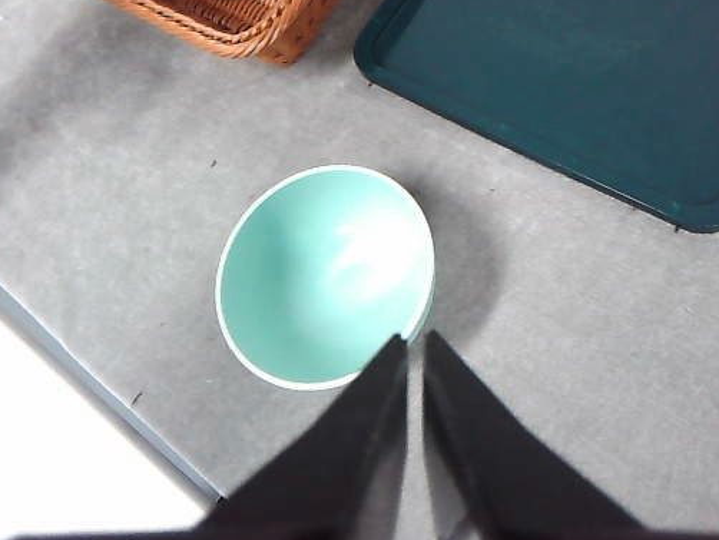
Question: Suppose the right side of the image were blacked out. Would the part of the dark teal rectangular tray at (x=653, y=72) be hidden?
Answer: yes

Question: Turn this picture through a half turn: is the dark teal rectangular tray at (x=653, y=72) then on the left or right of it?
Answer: left

